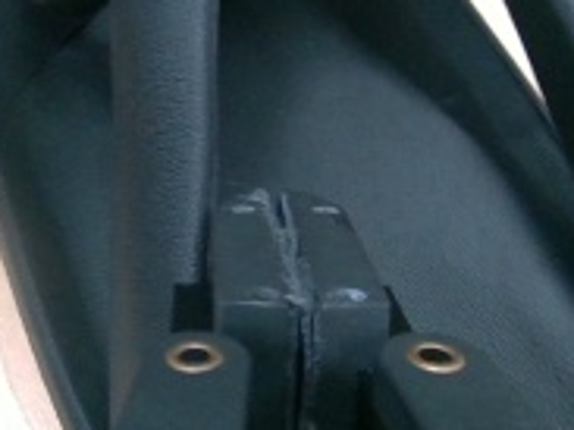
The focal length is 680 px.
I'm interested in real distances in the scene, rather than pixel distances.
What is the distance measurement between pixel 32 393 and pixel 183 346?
0.280 feet

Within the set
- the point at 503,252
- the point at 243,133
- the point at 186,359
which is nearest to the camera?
the point at 186,359

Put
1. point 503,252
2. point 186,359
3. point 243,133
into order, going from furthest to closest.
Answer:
point 243,133, point 503,252, point 186,359

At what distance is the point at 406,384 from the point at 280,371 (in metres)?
0.02

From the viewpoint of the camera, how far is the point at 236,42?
0.16m

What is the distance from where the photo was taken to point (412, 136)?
0.14m

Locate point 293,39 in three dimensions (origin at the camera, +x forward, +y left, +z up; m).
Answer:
(0.163, -0.001, 0.042)

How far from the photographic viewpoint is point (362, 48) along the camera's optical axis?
0.16 meters

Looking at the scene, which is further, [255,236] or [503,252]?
[503,252]

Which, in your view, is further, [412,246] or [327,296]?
[412,246]

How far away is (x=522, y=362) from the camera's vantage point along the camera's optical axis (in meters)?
0.12

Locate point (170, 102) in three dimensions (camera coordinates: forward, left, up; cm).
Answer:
(8.8, 1.5, 1.5)

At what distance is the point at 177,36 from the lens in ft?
0.29

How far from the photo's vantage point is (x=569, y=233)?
0.425 ft

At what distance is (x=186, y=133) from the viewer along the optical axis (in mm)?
87

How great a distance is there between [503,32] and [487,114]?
0.03 meters

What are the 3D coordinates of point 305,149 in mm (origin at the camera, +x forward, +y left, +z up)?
(148, -4, 14)

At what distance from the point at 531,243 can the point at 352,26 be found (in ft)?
0.22

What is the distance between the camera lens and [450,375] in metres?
0.07

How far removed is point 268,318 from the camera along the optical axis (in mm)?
75

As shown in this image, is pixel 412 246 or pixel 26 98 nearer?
pixel 412 246
